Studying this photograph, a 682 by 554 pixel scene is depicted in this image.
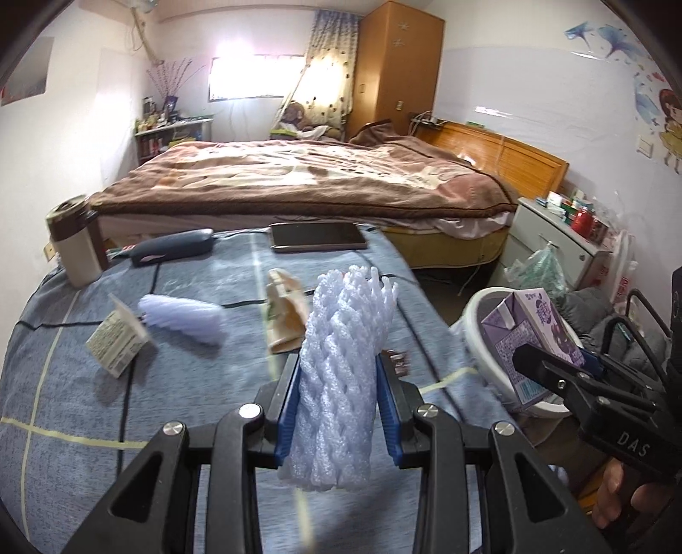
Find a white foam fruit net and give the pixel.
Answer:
(341, 375)

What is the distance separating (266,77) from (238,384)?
289.9 cm

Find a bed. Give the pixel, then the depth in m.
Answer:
(299, 179), 0.915 m

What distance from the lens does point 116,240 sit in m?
0.544

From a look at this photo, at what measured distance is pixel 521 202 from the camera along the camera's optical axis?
796mm

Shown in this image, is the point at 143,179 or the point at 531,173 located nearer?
the point at 143,179

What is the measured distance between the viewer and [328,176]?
985mm

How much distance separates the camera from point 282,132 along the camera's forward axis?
6.930 feet

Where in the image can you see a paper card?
(117,341)

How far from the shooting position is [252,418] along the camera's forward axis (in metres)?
0.073

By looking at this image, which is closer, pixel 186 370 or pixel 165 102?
pixel 186 370

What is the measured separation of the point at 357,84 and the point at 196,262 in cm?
261.9

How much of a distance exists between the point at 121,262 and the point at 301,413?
422 mm

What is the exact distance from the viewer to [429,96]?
1722mm

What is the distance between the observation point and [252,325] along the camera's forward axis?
10.71 inches

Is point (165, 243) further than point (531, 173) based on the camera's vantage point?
No

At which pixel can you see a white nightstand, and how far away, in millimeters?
(550, 239), 703 millimeters

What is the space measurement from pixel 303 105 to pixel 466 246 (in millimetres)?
2298

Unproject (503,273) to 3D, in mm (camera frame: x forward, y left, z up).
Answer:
(953, -703, 88)

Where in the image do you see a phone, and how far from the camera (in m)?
[318,237], 0.420 m

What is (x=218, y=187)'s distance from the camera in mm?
757

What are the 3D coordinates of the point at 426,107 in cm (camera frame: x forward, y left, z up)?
(178.4, -77.7, 164.3)

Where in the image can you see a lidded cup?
(75, 243)
